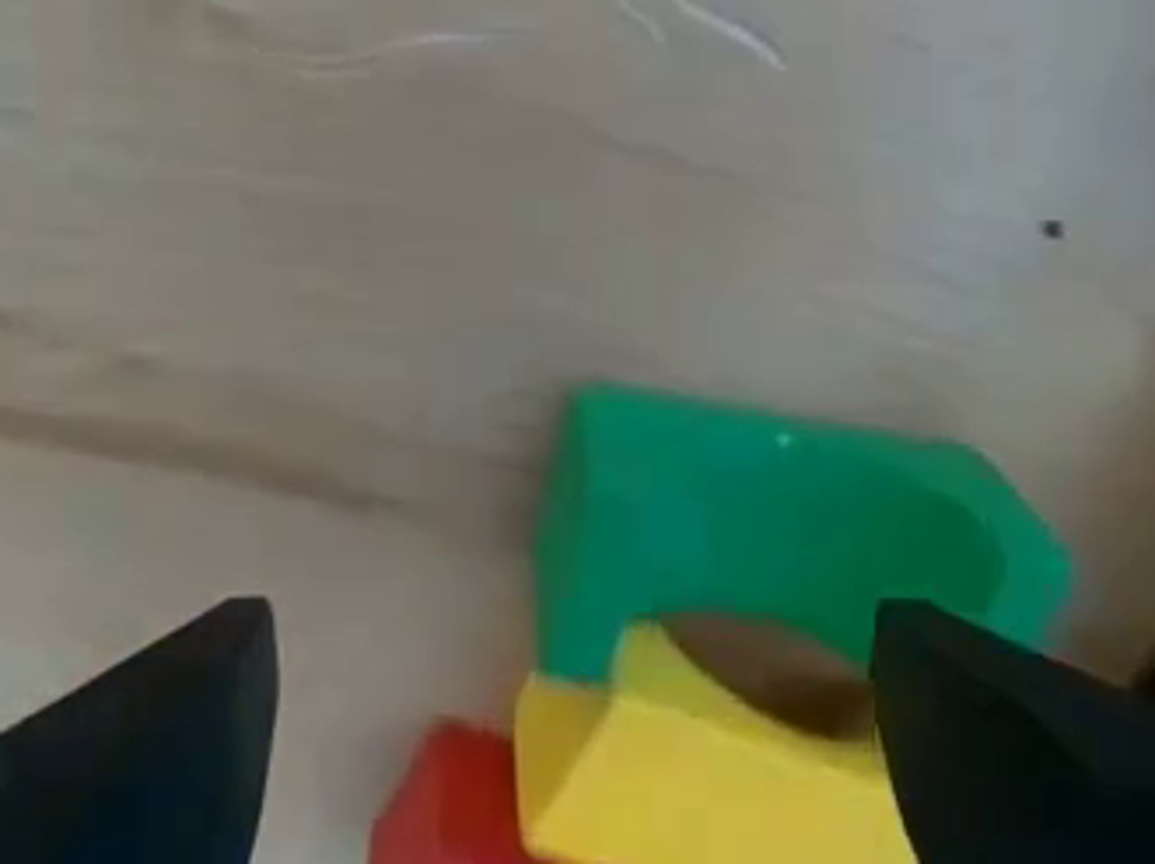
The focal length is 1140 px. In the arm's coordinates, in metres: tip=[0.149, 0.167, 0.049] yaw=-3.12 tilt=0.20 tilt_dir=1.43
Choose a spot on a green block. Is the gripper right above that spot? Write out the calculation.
Green block: pixel (729, 508)
Where the gripper would land: (576, 454)
Offset right in the image ≈ 0.019 m
Offset up in the image ≈ -0.005 m
Image right, in the arm's axes = (cos(yaw), sin(yaw)) = (cos(-3.12), sin(-3.12)) = (-1.000, -0.022)
Image up, in the arm's axes = (-sin(yaw), cos(yaw)) = (0.022, -1.000)
Move = offset right × image right + offset up × image up = 0.019 × (-1.000, -0.022) + (-0.005) × (0.022, -1.000) = (-0.019, 0.005) m
Goal = tip + move = (0.149, 0.167) + (-0.019, 0.005) = (0.130, 0.172) m
Distance to move = √((-0.019)² + 0.005²) = 0.01965 m
Lined up (within 0.02 m)? 0.01965 < 0.02, so yes
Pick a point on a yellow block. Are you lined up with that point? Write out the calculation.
Yellow block: pixel (719, 809)
Where the gripper would land: (576, 454)
Offset right in the image ≈ 0.020 m
Offset up in the image ≈ -0.044 m
Image right, in the arm's axes = (cos(yaw), sin(yaw)) = (cos(-3.12), sin(-3.12)) = (-1.000, -0.022)
Image up, in the arm's axes = (-sin(yaw), cos(yaw)) = (0.022, -1.000)
Move = offset right × image right + offset up × image up = 0.020 × (-1.000, -0.022) + (-0.044) × (0.022, -1.000) = (-0.021, 0.044) m
Goal = tip + move = (0.149, 0.167) + (-0.021, 0.044) = (0.128, 0.211) m
Distance to move = √((-0.021)² + 0.044²) = 0.049 m
Lined up (within 0.02 m)? 0.049 ≥ 0.02, so no
